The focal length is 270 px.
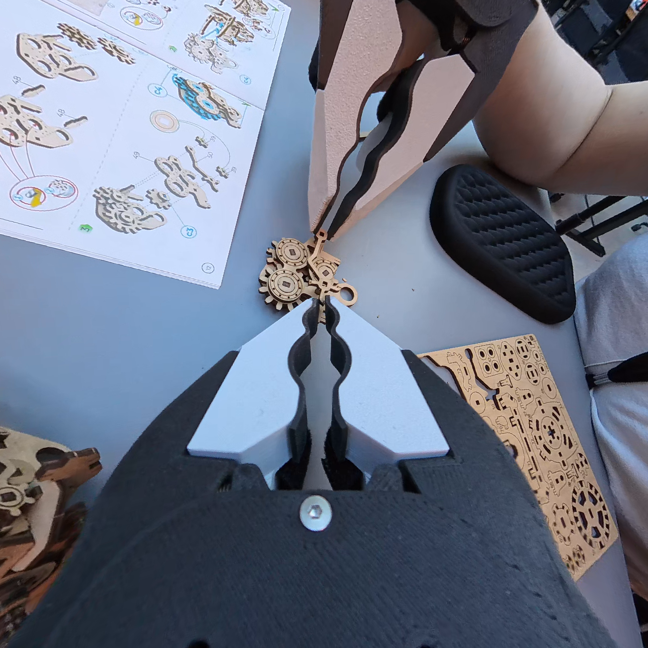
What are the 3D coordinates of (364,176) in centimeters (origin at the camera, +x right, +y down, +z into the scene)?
(2.2, -8.1, 15.0)

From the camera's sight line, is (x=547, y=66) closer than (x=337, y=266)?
No

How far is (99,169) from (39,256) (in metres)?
0.055

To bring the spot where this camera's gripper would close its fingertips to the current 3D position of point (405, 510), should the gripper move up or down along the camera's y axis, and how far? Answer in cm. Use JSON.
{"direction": "down", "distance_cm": 4.9}

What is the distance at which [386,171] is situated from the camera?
0.143 metres

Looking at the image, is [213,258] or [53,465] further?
[213,258]

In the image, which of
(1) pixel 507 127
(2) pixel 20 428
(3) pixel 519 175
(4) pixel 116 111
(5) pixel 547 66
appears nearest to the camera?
(2) pixel 20 428

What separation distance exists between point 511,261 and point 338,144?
0.198 meters

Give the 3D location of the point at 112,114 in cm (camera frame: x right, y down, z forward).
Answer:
(-11.8, -11.7, 15.2)

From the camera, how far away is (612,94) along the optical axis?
27.3 cm

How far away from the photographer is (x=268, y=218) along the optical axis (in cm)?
17.7

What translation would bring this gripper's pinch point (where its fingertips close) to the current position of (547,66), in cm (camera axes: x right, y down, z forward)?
(19.4, -20.8, 8.2)

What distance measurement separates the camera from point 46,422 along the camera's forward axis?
0.105m

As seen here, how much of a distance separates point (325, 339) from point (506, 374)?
0.159 m

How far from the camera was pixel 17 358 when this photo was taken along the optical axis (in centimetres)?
10.8

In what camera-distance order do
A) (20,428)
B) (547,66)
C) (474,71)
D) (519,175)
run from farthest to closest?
(519,175), (547,66), (474,71), (20,428)

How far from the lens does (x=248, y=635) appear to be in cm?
3.8

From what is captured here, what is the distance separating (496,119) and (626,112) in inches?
4.71

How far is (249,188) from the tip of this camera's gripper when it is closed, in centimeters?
9.2

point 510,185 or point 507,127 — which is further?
point 510,185

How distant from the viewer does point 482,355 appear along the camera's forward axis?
21.5 cm

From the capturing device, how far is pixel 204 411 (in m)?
0.074

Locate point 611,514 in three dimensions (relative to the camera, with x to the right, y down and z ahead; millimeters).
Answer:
(232, 154, 219)

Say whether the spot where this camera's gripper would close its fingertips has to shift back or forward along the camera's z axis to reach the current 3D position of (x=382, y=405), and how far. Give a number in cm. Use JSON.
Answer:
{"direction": "back", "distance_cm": 7.7}

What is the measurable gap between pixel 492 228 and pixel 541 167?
0.135m

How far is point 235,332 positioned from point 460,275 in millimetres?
199

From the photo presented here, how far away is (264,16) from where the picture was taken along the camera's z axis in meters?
0.241
